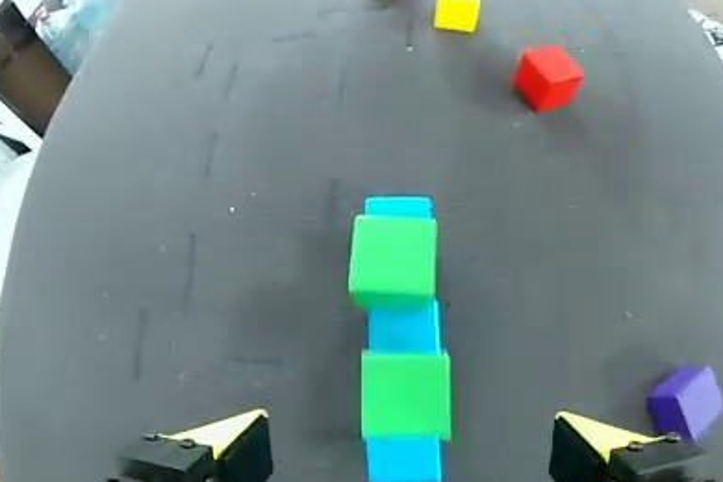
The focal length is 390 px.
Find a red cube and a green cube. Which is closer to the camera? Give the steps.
Red cube: at (549, 76), depth ≈ 20.5 cm
Green cube: at (405, 386), depth ≈ 12.9 cm
Depths: 12.9 < 20.5
Closer: green cube
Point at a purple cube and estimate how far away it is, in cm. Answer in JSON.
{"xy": [684, 405], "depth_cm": 15.5}
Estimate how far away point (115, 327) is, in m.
0.19
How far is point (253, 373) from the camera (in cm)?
18.7
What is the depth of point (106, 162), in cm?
22.2
